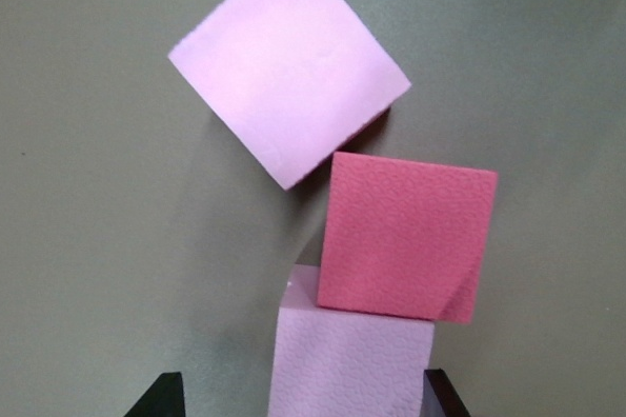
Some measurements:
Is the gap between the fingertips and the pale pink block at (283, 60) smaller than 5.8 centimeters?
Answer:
no
